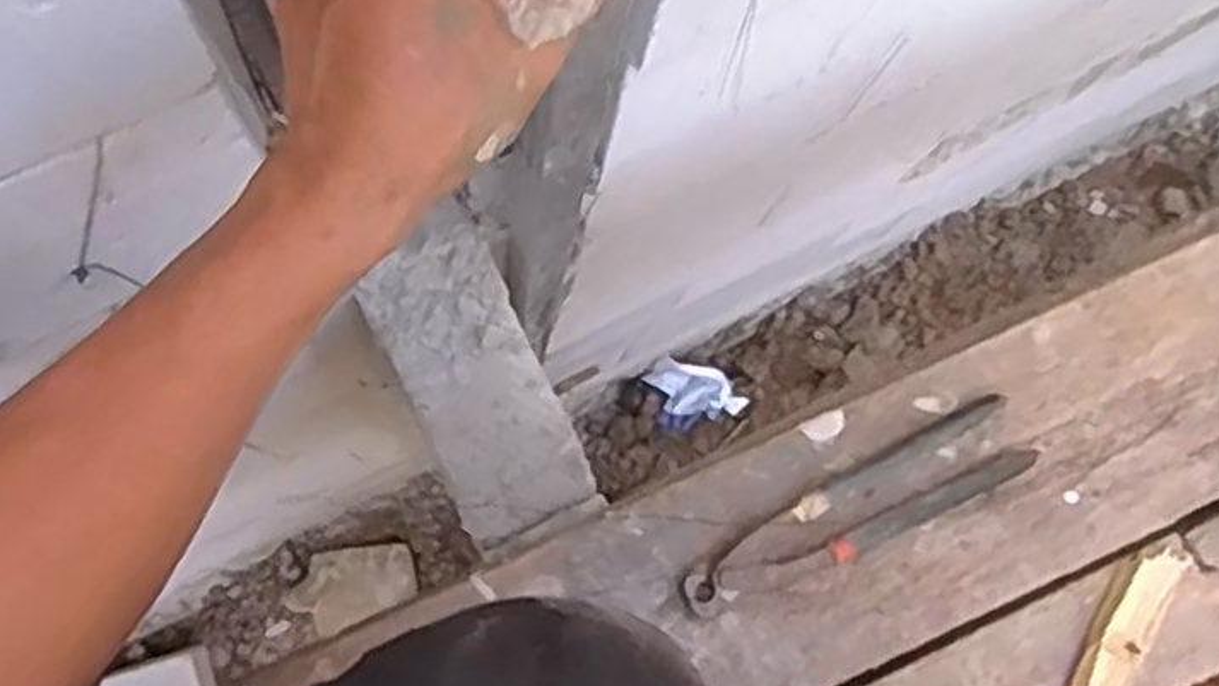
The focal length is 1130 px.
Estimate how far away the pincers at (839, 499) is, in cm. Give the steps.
Edges: (680, 602), (1002, 427)
Real size ≈ 20.8 cm
Apparent size = √((1002 − 680)² + (602 − 427)²) = 366 px
Depth = focal length × real size ÷ apparent size = 1130 × 20.8 ÷ 366 = 64.2 cm
